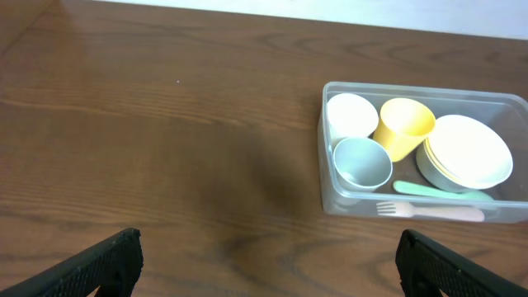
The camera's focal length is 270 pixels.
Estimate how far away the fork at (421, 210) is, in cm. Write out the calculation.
Actual size ≈ 14.3 cm
Edges: (377, 208), (484, 214)
Size in pixels = √((484 - 377)² + (214 - 208)²) = 107 px
Depth = focal length · actual size / size in pixels = 270 · 14.3 / 107 = 36.1 cm
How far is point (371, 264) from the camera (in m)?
0.359
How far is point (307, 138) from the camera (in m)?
0.467
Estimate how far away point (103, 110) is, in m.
0.478
